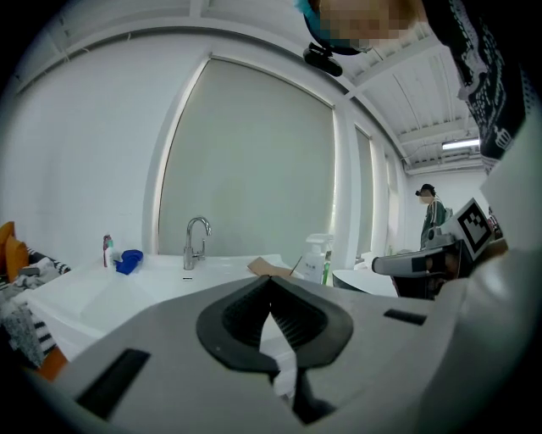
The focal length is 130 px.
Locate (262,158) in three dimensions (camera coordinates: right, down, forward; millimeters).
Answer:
(-57, -443, 927)

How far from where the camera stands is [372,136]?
1757 mm

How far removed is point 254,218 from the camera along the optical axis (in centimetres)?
91.4

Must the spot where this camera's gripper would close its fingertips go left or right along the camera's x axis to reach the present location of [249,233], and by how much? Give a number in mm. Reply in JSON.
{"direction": "left", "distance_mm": 153}

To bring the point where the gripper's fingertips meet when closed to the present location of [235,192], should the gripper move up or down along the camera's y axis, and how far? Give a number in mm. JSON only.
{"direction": "up", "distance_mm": 210}

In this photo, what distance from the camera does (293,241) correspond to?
3.530ft

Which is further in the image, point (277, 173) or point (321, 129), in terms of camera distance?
point (321, 129)

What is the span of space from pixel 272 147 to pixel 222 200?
0.582m

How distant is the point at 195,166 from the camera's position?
0.727m

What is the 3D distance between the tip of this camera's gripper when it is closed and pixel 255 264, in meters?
0.575

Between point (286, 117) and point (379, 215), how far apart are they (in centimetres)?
198.7

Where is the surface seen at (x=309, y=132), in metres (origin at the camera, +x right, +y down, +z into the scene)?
(0.411, -0.854, 1.141)

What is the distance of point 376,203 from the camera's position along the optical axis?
173.7 cm

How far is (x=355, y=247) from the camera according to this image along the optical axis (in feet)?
4.004

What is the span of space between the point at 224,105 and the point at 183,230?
978 mm

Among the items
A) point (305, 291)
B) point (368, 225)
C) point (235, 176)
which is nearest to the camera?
point (305, 291)

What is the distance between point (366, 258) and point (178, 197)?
2.580 m

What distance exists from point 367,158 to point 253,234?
224.1 centimetres

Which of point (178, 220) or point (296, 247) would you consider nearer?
point (178, 220)

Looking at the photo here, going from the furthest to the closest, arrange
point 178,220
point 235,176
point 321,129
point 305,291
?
1. point 321,129
2. point 235,176
3. point 178,220
4. point 305,291

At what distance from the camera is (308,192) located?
113.8 centimetres

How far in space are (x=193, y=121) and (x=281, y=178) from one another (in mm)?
792

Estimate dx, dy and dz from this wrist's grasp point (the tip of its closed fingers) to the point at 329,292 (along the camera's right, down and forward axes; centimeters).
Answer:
(2.6, -1.0, -4.8)

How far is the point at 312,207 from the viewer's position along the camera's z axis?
1.166 meters

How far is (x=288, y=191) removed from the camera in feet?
3.405

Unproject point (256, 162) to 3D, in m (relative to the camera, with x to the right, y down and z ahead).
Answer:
(-0.100, -0.400, 0.908)

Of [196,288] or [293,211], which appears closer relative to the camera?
[196,288]
